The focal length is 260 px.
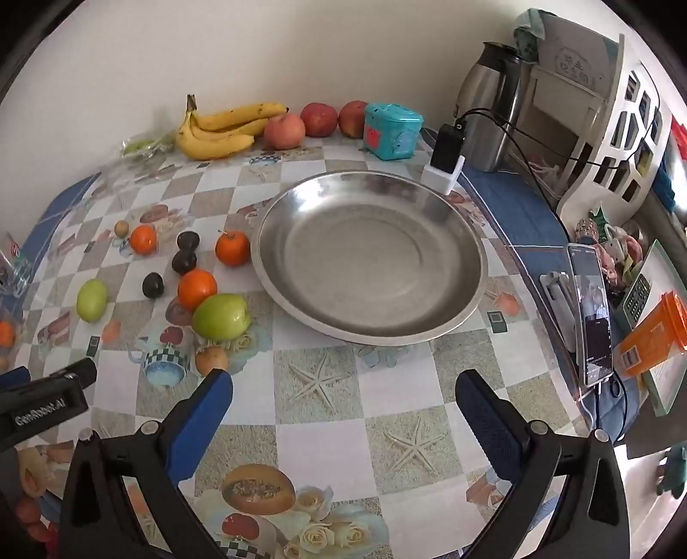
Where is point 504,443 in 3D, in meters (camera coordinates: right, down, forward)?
(0.050, 0.045, 0.060)

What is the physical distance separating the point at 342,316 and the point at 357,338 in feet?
0.161

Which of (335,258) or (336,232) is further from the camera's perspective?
(336,232)

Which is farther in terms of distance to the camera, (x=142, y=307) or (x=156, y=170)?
(x=156, y=170)

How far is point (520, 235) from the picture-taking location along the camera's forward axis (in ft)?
1.053

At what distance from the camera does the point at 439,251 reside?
28.3 cm

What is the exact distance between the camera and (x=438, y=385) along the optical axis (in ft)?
0.656

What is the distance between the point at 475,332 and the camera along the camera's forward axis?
230mm

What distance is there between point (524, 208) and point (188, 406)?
0.514 metres

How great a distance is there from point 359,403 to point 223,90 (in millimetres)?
617

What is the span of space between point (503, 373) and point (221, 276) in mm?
293

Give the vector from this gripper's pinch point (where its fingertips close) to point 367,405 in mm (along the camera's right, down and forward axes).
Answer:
(19, 48, 60)

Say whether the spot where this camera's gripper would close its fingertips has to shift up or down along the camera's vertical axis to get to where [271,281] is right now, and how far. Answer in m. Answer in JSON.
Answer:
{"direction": "up", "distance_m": 0.048}

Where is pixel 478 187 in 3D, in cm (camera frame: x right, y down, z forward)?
(23.4, -18.5, 38.2)

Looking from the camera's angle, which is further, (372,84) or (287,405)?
(372,84)

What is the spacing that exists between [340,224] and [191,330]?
0.199 metres

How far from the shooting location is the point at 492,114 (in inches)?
13.23

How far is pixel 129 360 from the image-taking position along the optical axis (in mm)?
189

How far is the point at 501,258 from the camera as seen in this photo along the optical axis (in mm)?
288

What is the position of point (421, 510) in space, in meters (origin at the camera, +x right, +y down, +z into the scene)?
(0.058, 0.156, 0.138)

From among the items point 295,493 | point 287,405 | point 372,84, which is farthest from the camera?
point 372,84

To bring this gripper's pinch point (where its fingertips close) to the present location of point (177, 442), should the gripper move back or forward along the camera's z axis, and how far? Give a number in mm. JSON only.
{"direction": "back", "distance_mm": 74}

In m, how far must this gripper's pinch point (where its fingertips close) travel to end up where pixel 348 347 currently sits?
0.088

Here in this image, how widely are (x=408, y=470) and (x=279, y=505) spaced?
0.316 feet

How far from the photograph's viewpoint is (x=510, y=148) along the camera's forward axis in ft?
1.686

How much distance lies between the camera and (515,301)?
0.253 metres

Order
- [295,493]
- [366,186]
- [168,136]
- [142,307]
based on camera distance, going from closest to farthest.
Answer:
[295,493] < [142,307] < [366,186] < [168,136]
